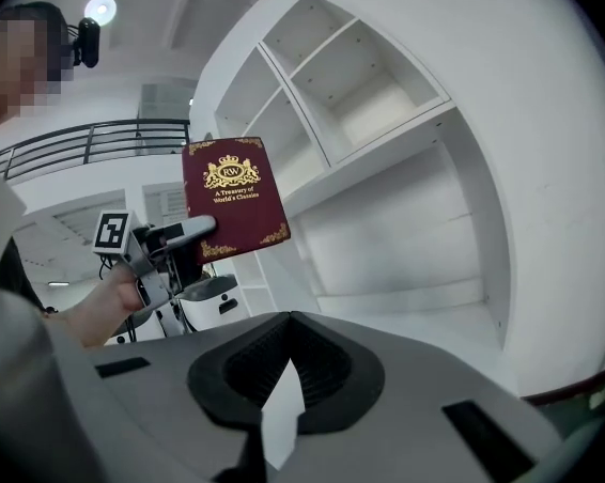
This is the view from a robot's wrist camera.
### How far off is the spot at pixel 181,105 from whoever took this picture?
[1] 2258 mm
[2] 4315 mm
1

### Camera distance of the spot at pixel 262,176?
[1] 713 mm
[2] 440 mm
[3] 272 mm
3

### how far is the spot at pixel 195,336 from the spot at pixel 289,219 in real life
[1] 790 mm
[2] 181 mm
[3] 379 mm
1

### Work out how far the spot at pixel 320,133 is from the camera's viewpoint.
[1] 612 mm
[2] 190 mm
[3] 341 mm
3

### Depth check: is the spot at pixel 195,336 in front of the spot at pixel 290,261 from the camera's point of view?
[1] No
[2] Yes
2

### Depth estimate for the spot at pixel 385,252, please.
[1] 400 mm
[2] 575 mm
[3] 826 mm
2

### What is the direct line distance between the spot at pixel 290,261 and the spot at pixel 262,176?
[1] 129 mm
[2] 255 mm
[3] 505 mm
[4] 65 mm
3

